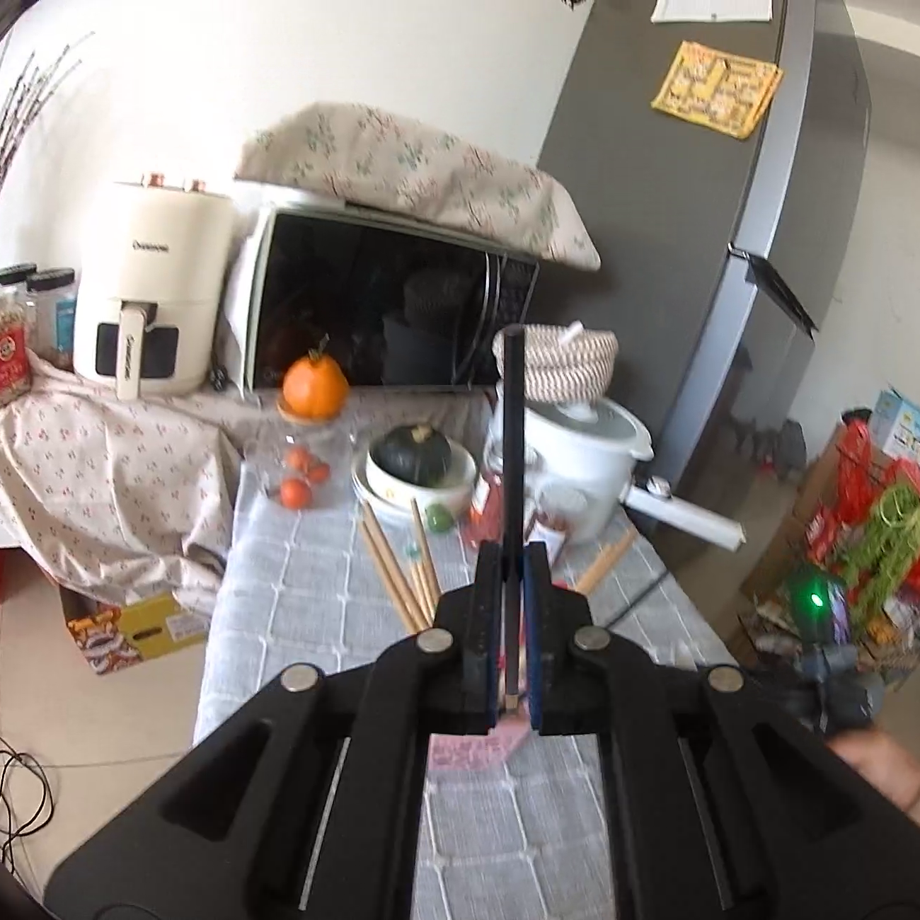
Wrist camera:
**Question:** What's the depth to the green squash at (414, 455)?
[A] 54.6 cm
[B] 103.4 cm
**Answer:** A

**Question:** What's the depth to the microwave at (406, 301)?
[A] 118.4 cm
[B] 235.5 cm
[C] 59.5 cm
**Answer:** C

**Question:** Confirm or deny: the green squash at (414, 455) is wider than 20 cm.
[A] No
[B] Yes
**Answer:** A

